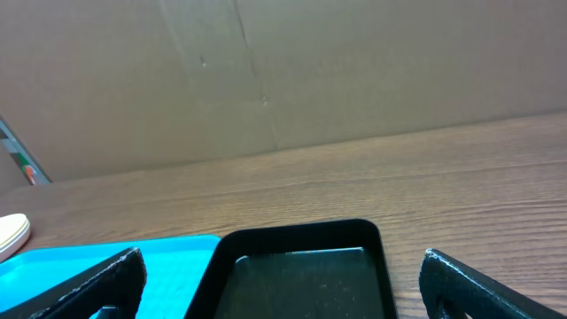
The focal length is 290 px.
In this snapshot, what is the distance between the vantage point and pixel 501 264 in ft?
0.914

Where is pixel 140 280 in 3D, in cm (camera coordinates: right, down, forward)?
(-4.6, 4.0, 9.4)

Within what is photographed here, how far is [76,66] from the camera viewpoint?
658 millimetres

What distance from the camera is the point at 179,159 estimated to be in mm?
730

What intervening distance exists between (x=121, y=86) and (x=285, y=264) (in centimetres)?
57.0

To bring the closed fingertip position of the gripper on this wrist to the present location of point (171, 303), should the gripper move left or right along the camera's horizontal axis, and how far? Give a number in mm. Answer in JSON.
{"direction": "left", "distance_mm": 126}

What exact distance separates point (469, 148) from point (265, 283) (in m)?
0.402

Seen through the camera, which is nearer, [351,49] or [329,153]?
[351,49]

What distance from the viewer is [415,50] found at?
51.7cm

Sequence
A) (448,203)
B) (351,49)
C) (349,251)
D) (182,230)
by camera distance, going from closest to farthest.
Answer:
(349,251) → (448,203) → (182,230) → (351,49)

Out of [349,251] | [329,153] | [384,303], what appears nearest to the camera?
[384,303]

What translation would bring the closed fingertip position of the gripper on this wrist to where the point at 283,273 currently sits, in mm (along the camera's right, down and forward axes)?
(4, 97, 234)

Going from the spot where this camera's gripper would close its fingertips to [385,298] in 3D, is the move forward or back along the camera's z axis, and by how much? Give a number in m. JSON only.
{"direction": "forward", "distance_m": 0.170}

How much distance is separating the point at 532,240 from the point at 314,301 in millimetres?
234

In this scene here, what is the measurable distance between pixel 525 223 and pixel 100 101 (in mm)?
831

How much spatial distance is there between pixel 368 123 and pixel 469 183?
240 millimetres

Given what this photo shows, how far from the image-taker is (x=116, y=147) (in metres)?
0.758

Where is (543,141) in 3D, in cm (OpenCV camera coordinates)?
(41.4, -2.7, 44.8)

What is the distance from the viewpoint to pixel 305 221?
413 millimetres

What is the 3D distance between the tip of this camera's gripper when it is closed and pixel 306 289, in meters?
0.234

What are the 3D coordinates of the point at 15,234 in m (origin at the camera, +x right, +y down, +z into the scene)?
(-0.483, 0.139, 0.519)

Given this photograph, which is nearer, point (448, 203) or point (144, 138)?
point (448, 203)

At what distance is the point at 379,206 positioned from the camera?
1.321 ft

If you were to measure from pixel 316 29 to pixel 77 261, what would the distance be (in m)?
0.562

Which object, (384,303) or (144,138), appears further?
(144,138)

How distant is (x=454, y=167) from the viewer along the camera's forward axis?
44.4 centimetres

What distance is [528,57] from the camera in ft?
1.616
